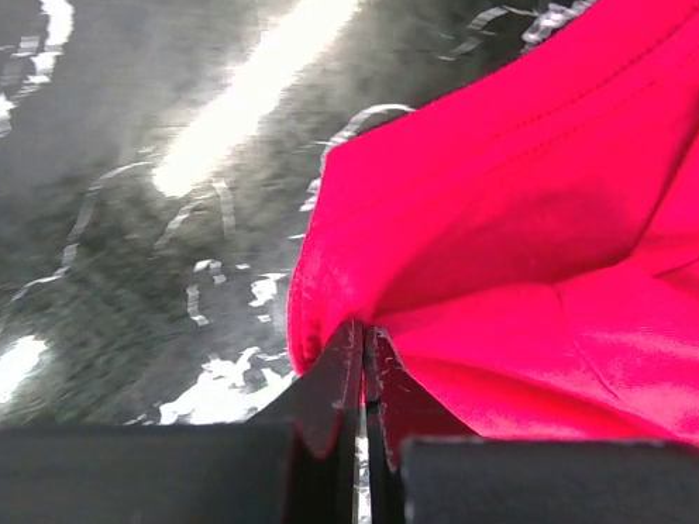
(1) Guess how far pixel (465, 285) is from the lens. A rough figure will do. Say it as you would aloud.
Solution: fourteen centimetres
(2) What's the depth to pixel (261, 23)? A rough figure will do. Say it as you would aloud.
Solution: fourteen centimetres
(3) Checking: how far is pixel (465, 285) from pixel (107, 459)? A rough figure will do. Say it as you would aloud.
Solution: twelve centimetres
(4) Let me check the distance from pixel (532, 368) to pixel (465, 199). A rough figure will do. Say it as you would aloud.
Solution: five centimetres
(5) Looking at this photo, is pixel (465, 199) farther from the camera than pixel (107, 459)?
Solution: yes
